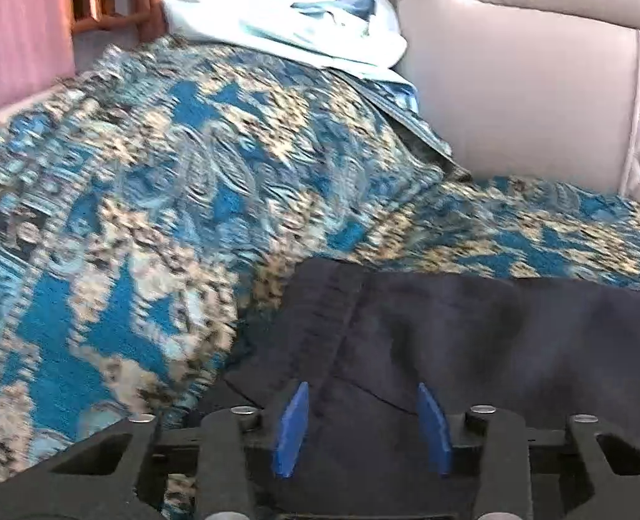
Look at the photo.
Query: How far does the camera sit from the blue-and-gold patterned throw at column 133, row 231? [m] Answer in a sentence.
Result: Looking through the camera, the blue-and-gold patterned throw at column 133, row 231 is about 0.265 m away.
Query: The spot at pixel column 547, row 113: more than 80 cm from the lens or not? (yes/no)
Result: no
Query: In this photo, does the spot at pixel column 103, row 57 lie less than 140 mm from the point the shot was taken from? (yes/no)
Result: no
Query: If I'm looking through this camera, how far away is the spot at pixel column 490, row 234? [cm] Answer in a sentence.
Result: The distance between the lens and the spot at pixel column 490, row 234 is 40.1 cm.
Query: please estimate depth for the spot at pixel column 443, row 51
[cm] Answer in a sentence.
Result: The spot at pixel column 443, row 51 is at a depth of 54.6 cm.
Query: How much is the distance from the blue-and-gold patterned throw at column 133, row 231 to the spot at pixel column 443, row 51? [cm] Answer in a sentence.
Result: A string stretched from the blue-and-gold patterned throw at column 133, row 231 to the spot at pixel column 443, row 51 would measure 46.5 cm.
